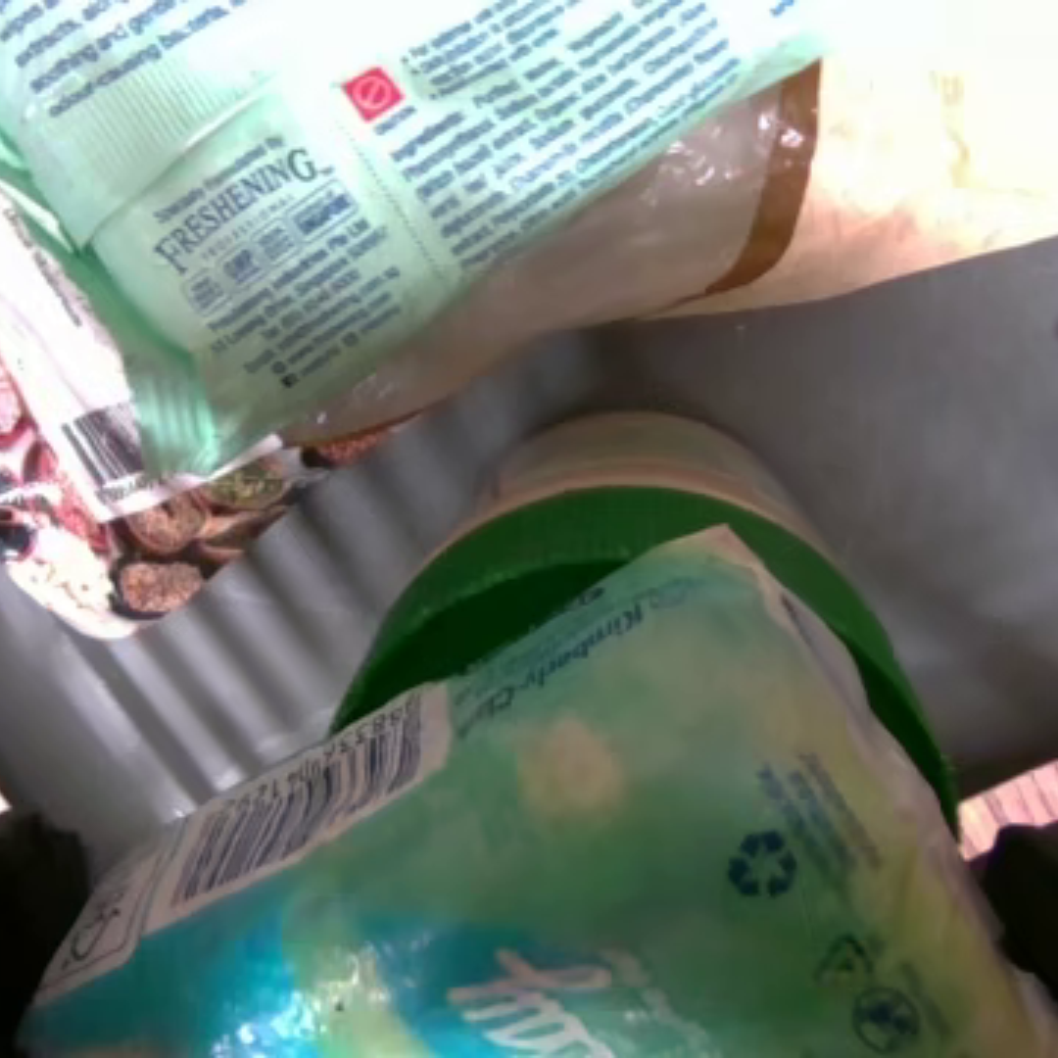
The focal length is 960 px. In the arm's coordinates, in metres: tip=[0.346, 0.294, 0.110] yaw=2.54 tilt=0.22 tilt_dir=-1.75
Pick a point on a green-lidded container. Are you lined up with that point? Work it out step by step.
Green-lidded container: pixel (630, 480)
Spot straight below the gripper: (559, 591)
Error right in the image: about 0.011 m
Error up in the image: about 0.034 m
Image right, in the arm's axes = (cos(yaw), sin(yaw)) = (cos(2.54), sin(2.54)) = (-0.824, 0.566)
Image up, in the arm's axes = (-sin(yaw), cos(yaw)) = (-0.566, -0.824)
Move = error right * image right + error up * image up = 0.011 * (-0.824, 0.566) + 0.034 * (-0.566, -0.824) = (-0.028, -0.022) m
Target = tip + move = (0.346, 0.294) + (-0.028, -0.022) = (0.318, 0.272) m
Length of the move = sqrt((-0.028)^2 + (-0.022)^2) = 0.036 m
Lined up (within 0.02 m)? 0.036 >= 0.02, so no
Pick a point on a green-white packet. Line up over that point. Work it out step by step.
Green-white packet: pixel (298, 157)
Spot straight below the gripper: (559, 591)
Error right in the image: about -0.027 m
Error up in the image: about 0.070 m
Image right, in the arm's axes = (cos(yaw), sin(yaw)) = (cos(2.54), sin(2.54)) = (-0.824, 0.566)
Image up, in the arm's axes = (-sin(yaw), cos(yaw)) = (-0.566, -0.824)
Move = error right * image right + error up * image up = -0.027 * (-0.824, 0.566) + 0.070 * (-0.566, -0.824) = (-0.017, -0.073) m
Target = tip + move = (0.346, 0.294) + (-0.017, -0.073) = (0.329, 0.221) m
Length of the move = sqrt((-0.017)^2 + (-0.073)^2) = 0.075 m
Lined up before the move (within 0.02 m)? 0.075 >= 0.02, so no
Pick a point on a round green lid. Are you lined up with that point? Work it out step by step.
Round green lid: pixel (548, 548)
Spot straight below the gripper: (559, 591)
Error right in the image: about 0.002 m
Error up in the image: about 0.031 m
Image right, in the arm's axes = (cos(yaw), sin(yaw)) = (cos(2.54), sin(2.54)) = (-0.824, 0.566)
Image up, in the arm's axes = (-sin(yaw), cos(yaw)) = (-0.566, -0.824)
Move = error right * image right + error up * image up = 0.002 * (-0.824, 0.566) + 0.031 * (-0.566, -0.824) = (-0.019, -0.024) m
Target = tip + move = (0.346, 0.294) + (-0.019, -0.024) = (0.327, 0.270) m
Length of the move = sqrt((-0.019)^2 + (-0.024)^2) = 0.031 m
Lined up (within 0.02 m)? 0.031 >= 0.02, so no
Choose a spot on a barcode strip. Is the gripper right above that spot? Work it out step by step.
Barcode strip: pixel (345, 780)
Spot straight below the gripper: (559, 591)
Error right in the image: about -0.013 m
Error up in the image: about 0.015 m (measured parallel to the ground, though from here the point appears below the landing spot)
Image right, in the arm's axes = (cos(yaw), sin(yaw)) = (cos(2.54), sin(2.54)) = (-0.824, 0.566)
Image up, in the arm's axes = (-sin(yaw), cos(yaw)) = (-0.566, -0.824)
Move = error right * image right + error up * image up = -0.013 * (-0.824, 0.566) + 0.015 * (-0.566, -0.824) = (0.002, -0.020) m
Target = tip + move = (0.346, 0.294) + (0.002, -0.020) = (0.348, 0.274) m
Length of the move = sqrt(0.002^2 + (-0.020)^2) = 0.02010 m
Lined up (within 0.02 m)? 0.02010 >= 0.02, so no
